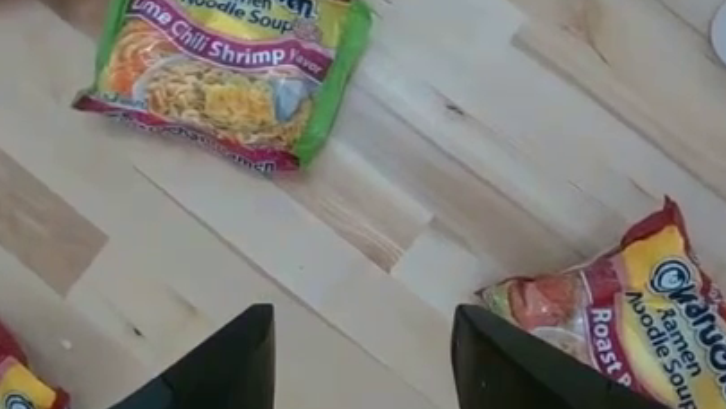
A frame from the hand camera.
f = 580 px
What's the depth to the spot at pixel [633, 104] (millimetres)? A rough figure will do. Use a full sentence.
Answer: The range from the camera to the spot at pixel [633, 104] is 368 millimetres.
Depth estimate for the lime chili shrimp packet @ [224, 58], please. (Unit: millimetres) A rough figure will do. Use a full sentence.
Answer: Looking through the camera, the lime chili shrimp packet @ [224, 58] is about 324 millimetres away.
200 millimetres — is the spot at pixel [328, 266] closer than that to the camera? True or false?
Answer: False.
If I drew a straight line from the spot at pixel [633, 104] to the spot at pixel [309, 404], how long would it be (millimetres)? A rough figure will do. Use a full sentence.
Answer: The distance from the spot at pixel [633, 104] to the spot at pixel [309, 404] is 266 millimetres.
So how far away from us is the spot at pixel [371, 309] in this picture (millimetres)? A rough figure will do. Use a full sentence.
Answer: Measured from the camera, the spot at pixel [371, 309] is 345 millimetres away.
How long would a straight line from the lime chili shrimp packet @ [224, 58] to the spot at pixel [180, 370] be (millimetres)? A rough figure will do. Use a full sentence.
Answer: A straight line from the lime chili shrimp packet @ [224, 58] to the spot at pixel [180, 370] would be 276 millimetres long.
